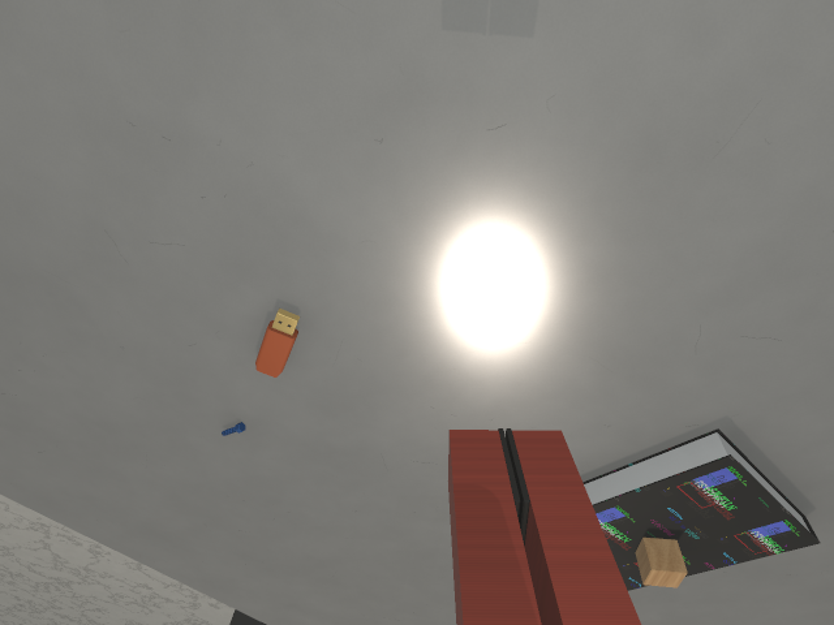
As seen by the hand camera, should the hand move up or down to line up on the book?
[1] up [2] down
2
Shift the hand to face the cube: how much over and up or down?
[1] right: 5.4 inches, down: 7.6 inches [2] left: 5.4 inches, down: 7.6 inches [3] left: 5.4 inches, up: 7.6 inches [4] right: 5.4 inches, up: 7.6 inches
1
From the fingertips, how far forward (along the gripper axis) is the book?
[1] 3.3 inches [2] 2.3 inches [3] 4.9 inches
3
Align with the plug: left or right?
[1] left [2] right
1
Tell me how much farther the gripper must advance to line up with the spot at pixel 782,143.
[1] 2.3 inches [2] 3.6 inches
2
